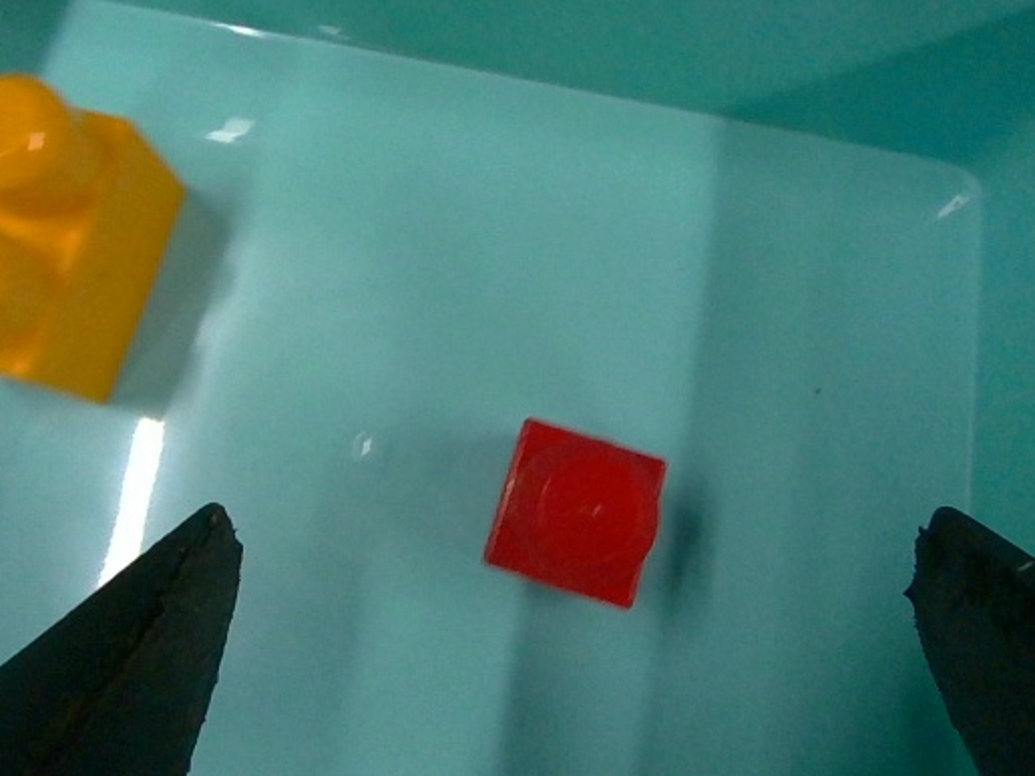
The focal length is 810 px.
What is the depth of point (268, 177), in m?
0.21
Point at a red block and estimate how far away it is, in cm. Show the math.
Location: (577, 515)
Edges: (503, 491), (655, 538)
Apparent span = √((655 − 503)² + (538 − 491)²) = 159 px
Physical span ≈ 2.9 cm
Distance from the camera = focal length × physical span ÷ apparent span = 810 × 2.9 ÷ 159 = 14.8 cm
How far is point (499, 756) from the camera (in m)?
0.18
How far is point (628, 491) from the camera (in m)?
0.14
